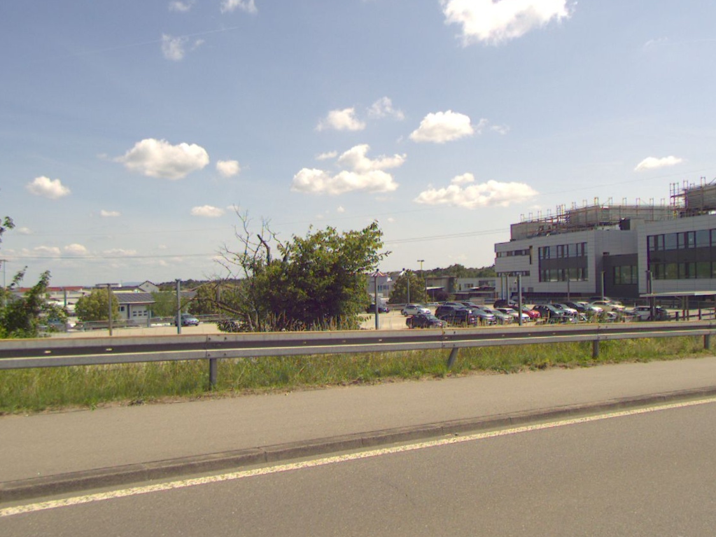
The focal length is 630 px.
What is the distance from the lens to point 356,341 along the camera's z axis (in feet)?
30.0

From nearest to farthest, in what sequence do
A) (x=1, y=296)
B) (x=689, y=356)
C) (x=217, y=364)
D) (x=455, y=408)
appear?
(x=455, y=408)
(x=217, y=364)
(x=1, y=296)
(x=689, y=356)

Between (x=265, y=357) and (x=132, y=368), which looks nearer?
(x=132, y=368)

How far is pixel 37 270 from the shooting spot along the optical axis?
36.4 feet

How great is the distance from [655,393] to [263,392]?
525cm

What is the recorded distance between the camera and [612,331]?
503 inches

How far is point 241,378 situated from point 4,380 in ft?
9.52

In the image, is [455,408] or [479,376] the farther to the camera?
[479,376]

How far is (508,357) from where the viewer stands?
11022mm

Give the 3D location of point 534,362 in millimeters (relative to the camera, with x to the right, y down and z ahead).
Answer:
(3065, 1592, 11101)

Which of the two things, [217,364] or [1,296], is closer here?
[217,364]

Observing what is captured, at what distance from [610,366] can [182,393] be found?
742 cm

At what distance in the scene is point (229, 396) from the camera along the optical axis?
7552 mm

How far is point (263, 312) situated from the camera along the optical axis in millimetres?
12962

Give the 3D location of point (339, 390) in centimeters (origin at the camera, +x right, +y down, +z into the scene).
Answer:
(-25, 153, 817)

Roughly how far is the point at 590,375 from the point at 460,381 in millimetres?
2307

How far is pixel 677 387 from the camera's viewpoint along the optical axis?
29.6 ft

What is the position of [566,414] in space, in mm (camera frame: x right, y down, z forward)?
(2385, 1618, 7341)

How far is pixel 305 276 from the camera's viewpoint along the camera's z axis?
11301 millimetres

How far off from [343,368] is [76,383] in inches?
148

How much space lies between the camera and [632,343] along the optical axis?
45.6ft

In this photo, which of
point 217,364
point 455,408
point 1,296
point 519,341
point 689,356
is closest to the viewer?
point 455,408

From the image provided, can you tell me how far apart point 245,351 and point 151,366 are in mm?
1221
